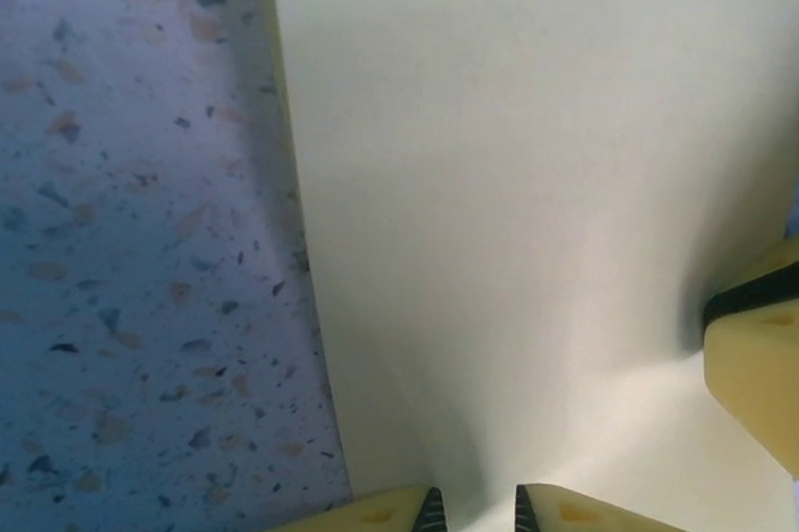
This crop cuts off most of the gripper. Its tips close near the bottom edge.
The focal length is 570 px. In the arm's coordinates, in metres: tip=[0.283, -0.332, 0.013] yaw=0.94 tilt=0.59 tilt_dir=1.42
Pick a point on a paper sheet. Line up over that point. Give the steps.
Paper sheet: pixel (548, 143)
Where the gripper would land: (465, 502)
Error right in the picture ≈ 0.014 m
Error up in the picture ≈ 0.059 m
Picture right, in the arm's axes = (cos(yaw), sin(yaw)) = (cos(0.94), sin(0.94)) = (0.590, 0.808)
Picture up, in the arm's axes = (-sin(yaw), cos(yaw)) = (-0.808, 0.590)
Move = error right × picture right + error up × picture up = 0.014 × (0.590, 0.808) + 0.059 × (-0.808, 0.590) = (-0.039, 0.046) m
Target = tip + move = (0.283, -0.332) + (-0.039, 0.046) = (0.244, -0.286) m
Length of the move = √((-0.039)² + 0.046²) = 0.060 m
Lined up to begin with (within 0.02 m)? 0.060 ≥ 0.02, so no
